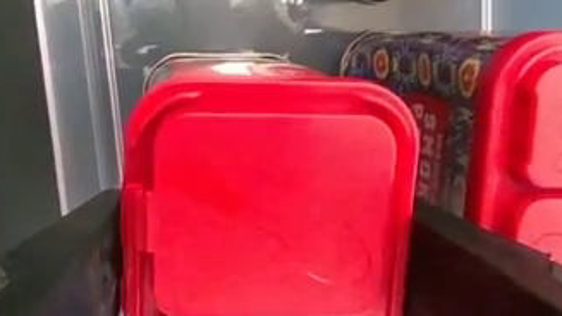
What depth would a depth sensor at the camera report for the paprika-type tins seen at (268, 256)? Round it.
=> Roughly 9 cm
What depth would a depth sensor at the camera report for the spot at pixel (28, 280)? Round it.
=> Roughly 7 cm
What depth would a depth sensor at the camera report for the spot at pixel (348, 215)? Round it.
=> Roughly 9 cm
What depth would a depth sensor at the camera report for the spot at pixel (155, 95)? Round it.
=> Roughly 8 cm
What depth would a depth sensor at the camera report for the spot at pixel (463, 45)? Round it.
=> Roughly 11 cm
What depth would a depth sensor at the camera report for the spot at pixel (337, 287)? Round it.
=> Roughly 9 cm
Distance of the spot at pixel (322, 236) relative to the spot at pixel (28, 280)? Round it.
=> Roughly 4 cm
